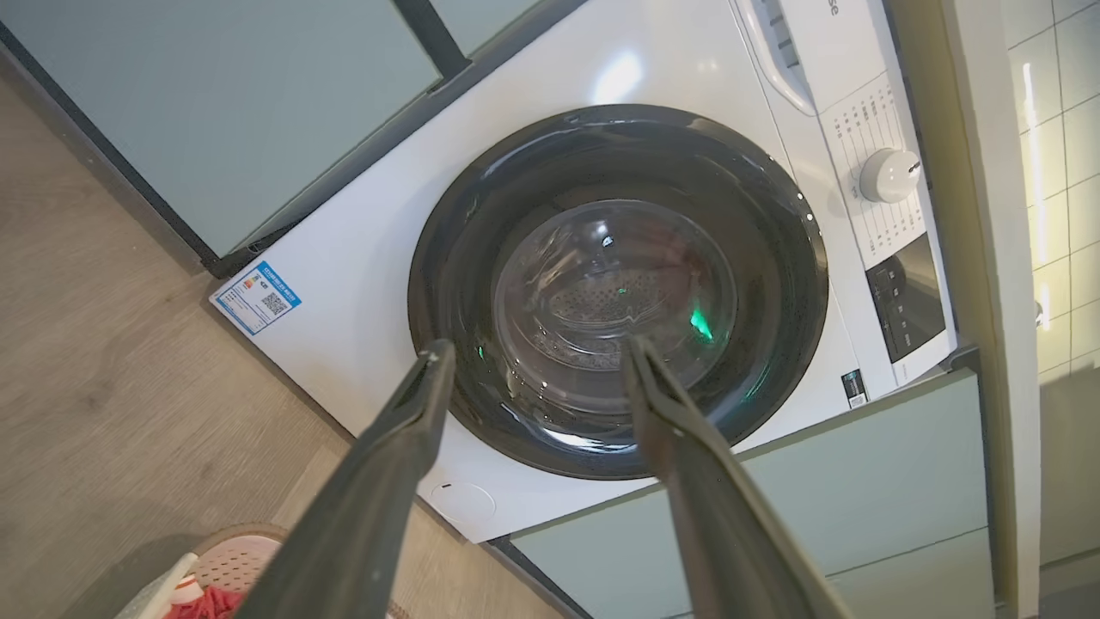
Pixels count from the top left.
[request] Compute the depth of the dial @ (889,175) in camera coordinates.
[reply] 16.4 inches.
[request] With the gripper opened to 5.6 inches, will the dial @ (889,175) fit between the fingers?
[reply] Yep.
